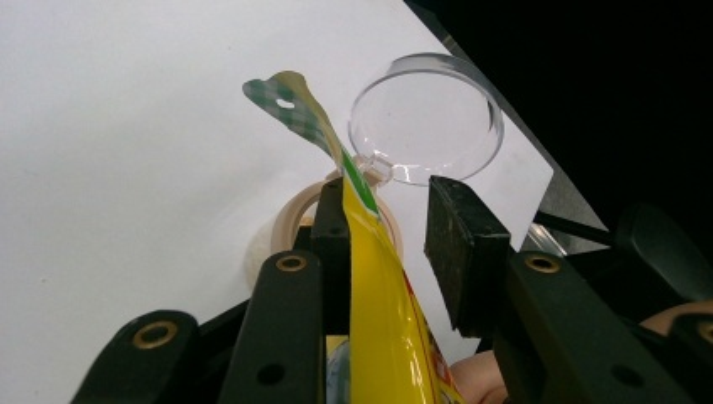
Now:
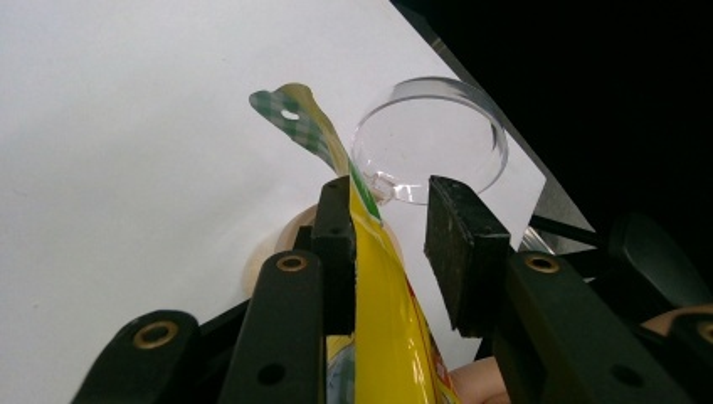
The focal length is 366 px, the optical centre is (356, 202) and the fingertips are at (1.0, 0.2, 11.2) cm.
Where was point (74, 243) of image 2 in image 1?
[81, 222]
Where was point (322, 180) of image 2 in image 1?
[320, 168]
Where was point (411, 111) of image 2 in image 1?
[406, 86]
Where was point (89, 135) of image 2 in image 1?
[96, 120]
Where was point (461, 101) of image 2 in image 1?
[456, 76]
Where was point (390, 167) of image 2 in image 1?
[388, 146]
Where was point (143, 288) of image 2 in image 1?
[146, 268]
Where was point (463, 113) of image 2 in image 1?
[458, 88]
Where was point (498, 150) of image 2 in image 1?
[495, 129]
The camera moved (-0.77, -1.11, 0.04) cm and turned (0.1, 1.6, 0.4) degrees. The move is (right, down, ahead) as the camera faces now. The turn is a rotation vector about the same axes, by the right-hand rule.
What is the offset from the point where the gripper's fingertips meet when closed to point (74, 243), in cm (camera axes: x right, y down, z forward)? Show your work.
Match in image 1: (81, 222)
Lens distortion: small
With the camera's turn undone = (81, 222) rotated by (-0.1, -1.6, -0.4) degrees = (65, 225)
Disparity in y = 225 - 243 = -18 px
Pixels from centre = 225 - 202 = 23 px
Depth = (focal length × move down - pixels from centre × move ahead) / disparity = (366 × (-1.11) - 23 × 0.04) / (-18) = (-406.26 - 0.92) / (-18) = -407.18 / (-18) = 22.6 cm
Right of the camera ≈ -17.6 cm
Down from the camera ≈ 2.6 cm
Offset = (right, down, depth) - fingertips = (-17.6, 2.6, 22.6) - (1.0, 0.2, 11.2) = (-18.6, 2.4, 11.4) cm
Is that point where the fingertips would close? no
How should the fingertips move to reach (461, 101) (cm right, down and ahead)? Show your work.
Match in image 1: (456, 76)
Lens distortion: small
With the camera's turn undone = (456, 76) rotated by (-0.1, -1.6, -0.4) degrees = (444, 77)
Disparity in y = 77 - 101 = -24 px
Pixels from centre = 77 - 202 = -125 px
Depth = (focal length × move down - pixels from centre × move ahead) / disparity = (366 × (-1.11) - (-125) × 0.04) / (-24) = (-406.26 - (-5)) / (-24) = -401.26 / (-24) = 16.7 cm
Right of the camera = (x - centre x) × depth / focal length = (461 - 356) × 16.7 / 366 = 4.8 cm
Down from the camera = (y - centre y) × depth / focal length = (101 - 202) × 16.7 / 366 = -4.6 cm
Offset = (right, down, depth) - fingertips = (4.8, -4.6, 16.7) - (1.0, 0.2, 11.2) = (3.8, -4.8, 5.5) cm
Is that point where the fingertips would close? no
